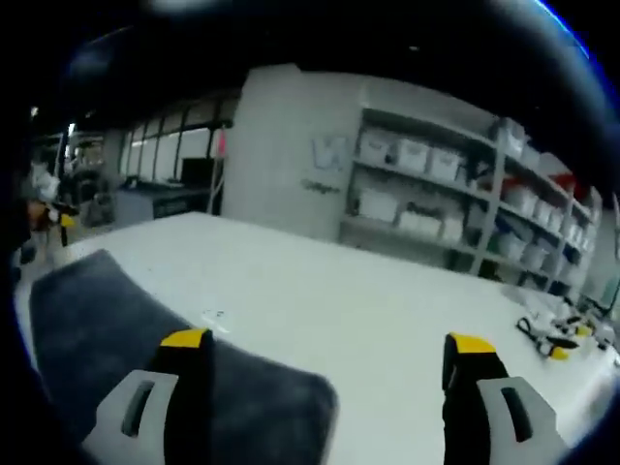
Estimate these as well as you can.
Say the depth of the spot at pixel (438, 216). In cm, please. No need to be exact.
225 cm or so.
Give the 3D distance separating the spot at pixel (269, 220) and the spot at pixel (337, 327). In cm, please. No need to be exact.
Roughly 248 cm.
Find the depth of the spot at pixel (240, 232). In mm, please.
789 mm from the camera.
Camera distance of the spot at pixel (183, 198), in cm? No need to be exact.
201 cm from the camera.
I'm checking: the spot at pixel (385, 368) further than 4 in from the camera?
Yes.
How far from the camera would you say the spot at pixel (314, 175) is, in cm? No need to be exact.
The camera is 246 cm from the spot at pixel (314, 175).
